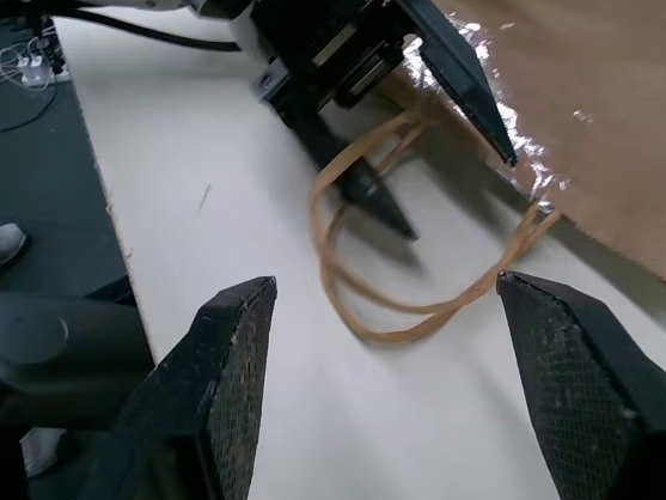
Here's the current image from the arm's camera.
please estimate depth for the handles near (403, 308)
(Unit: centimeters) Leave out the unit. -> 18.4
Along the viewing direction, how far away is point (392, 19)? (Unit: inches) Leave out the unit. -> 6.7
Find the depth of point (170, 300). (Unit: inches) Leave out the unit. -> 7.8
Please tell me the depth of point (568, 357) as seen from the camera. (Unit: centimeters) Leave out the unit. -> 7.2
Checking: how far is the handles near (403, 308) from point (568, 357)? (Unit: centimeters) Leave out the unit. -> 11.3
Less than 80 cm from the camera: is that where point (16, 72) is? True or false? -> false
